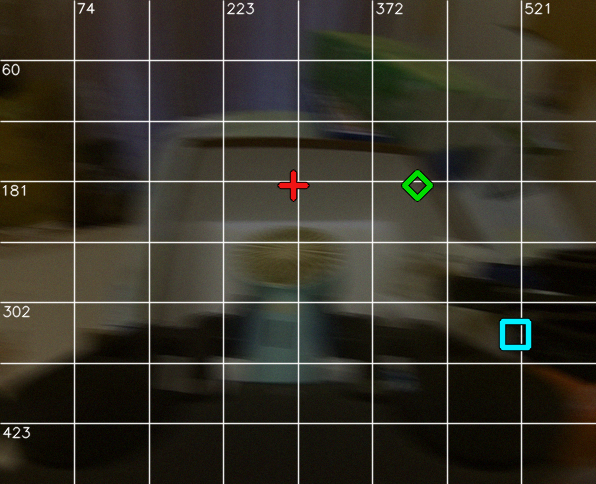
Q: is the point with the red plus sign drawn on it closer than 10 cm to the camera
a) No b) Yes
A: a) No
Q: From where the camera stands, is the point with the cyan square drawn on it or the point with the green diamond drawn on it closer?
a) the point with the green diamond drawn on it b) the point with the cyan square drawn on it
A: b) the point with the cyan square drawn on it
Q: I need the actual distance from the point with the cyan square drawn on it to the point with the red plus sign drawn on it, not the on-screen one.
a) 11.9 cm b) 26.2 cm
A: b) 26.2 cm
